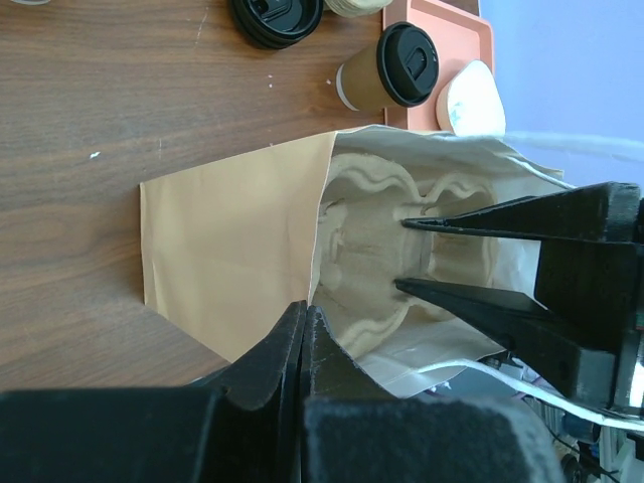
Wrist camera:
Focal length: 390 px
- What does the takeout coffee seen at (x=394, y=72) measure lengthwise? Answer in millimetres. Leave out the unit.
= 117
- What's the grasp width for the takeout coffee seen at (x=394, y=72)? Answer in millimetres. Leave out the unit.
= 80
- Estimate the distance between the camera and the takeout coffee seen at (x=394, y=72). Answer in millimetres. Leave out the unit.
= 410
